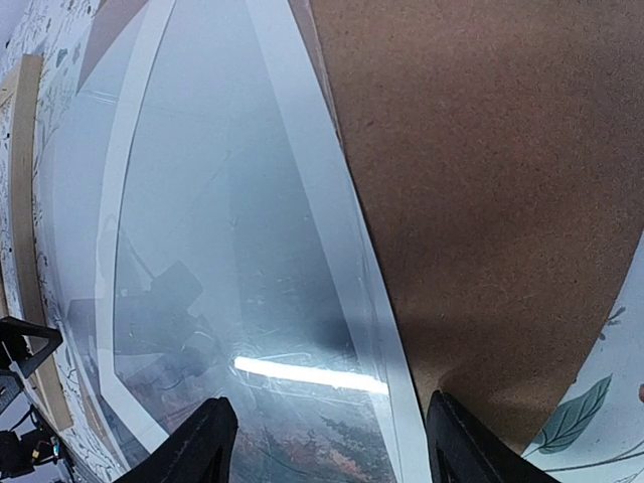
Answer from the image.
the surface at column 508, row 142 / the surface at column 334, row 248 distance (inches) = 2.3
the surface at column 71, row 164 → the surface at column 446, row 350 length (inches) = 10.1
closest between the surface at column 508, row 142 and the surface at column 334, row 248 = surface at column 508, row 142
the surface at column 446, row 350 compared to the surface at column 71, row 164, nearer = surface at column 446, row 350
depth of the surface at column 342, row 236 (inches) = 4.1
